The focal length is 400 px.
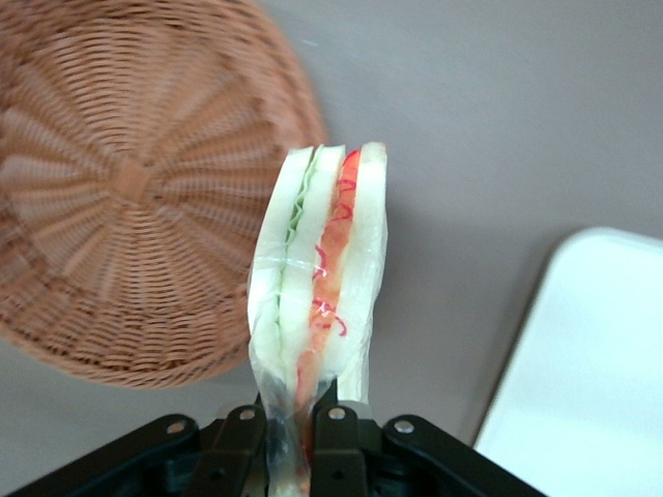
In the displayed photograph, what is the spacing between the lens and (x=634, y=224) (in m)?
0.291

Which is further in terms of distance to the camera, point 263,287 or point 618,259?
point 618,259

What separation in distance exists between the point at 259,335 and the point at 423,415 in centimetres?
25.7

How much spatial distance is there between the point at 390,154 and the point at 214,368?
19.7cm

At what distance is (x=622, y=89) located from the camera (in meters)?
0.270

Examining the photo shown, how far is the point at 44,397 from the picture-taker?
370 mm

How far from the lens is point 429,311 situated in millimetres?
320

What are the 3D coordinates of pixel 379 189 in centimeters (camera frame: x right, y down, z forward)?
(1.9, -2.7, 16.7)

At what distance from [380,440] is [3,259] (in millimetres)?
332

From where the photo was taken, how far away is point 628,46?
0.863 feet

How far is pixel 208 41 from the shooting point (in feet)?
0.869

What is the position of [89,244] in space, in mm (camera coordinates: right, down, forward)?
(-191, -7, 311)

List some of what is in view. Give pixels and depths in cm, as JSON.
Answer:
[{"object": "basket", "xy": [124, 217], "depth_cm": 30.2}, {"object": "tray", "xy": [589, 374], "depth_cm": 32.2}, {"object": "sandwich", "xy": [320, 270], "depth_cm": 14.3}]

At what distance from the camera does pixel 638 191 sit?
11.23 inches

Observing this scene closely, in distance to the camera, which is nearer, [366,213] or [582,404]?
[366,213]

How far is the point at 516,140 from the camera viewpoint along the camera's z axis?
0.927 feet

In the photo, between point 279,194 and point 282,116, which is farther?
point 282,116

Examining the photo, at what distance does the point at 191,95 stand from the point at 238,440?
244mm
